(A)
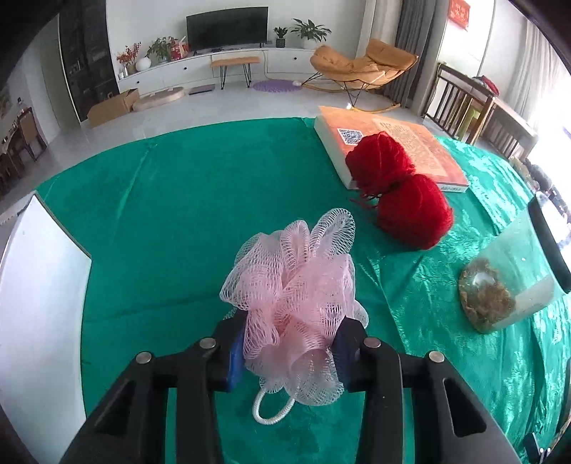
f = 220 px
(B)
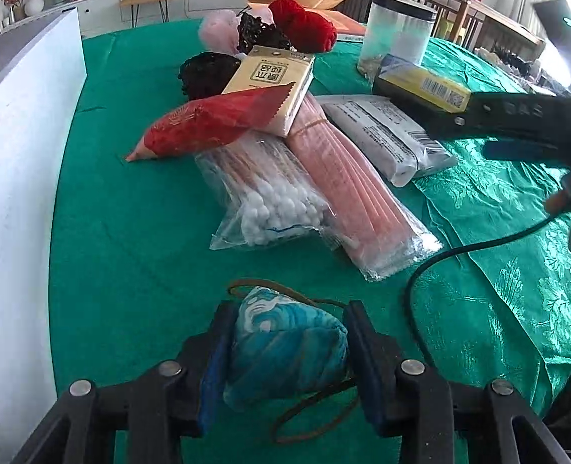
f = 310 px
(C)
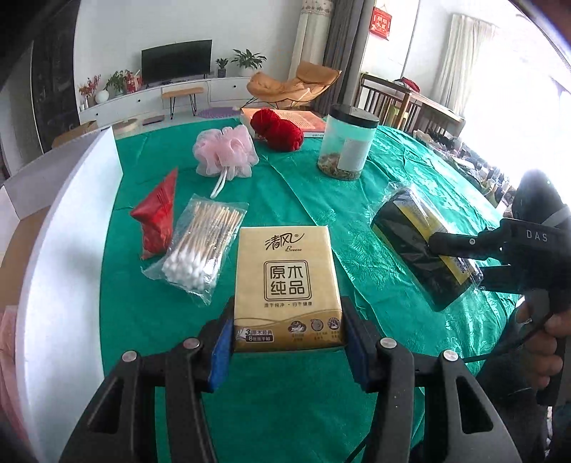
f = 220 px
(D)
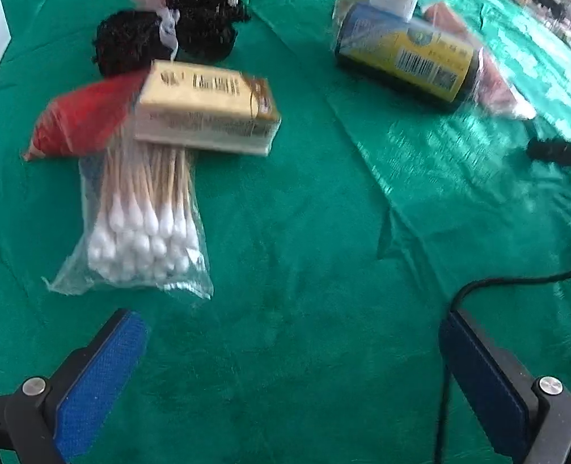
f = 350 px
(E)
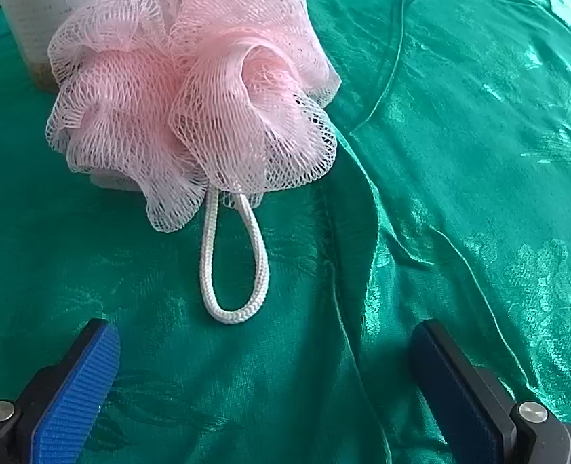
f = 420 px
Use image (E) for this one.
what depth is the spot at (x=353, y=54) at That's 0.202m.
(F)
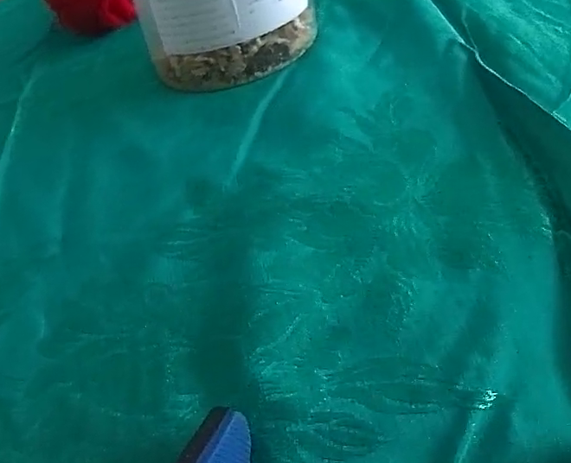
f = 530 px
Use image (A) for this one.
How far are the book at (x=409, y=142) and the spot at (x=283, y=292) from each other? Around 0.274m.
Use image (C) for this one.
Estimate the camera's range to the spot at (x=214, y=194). Approximately 0.280m.
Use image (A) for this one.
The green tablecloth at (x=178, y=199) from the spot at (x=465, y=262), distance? ~0.304m
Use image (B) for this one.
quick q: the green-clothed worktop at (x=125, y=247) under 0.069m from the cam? no
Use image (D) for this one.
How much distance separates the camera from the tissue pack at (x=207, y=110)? It's roughly 0.161m from the lens.
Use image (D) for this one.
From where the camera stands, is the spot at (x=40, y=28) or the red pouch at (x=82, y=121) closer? The closer one is the red pouch at (x=82, y=121).
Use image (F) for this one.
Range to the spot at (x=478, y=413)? Estimated at 0.111m.
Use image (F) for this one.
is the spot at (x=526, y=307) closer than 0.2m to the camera yes
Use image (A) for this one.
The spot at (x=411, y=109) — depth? I'd say 1.763m.
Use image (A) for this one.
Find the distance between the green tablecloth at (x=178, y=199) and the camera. Roughly 0.196m.
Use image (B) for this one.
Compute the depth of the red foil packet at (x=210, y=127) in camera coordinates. The camera is 0.159m from the red foil packet at (x=210, y=127).
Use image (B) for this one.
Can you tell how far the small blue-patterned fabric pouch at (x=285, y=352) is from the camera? I'd say 0.095m.
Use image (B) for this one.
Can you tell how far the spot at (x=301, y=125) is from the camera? Roughly 0.218m from the viewpoint.
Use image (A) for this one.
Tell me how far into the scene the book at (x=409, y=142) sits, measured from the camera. Around 0.245m.
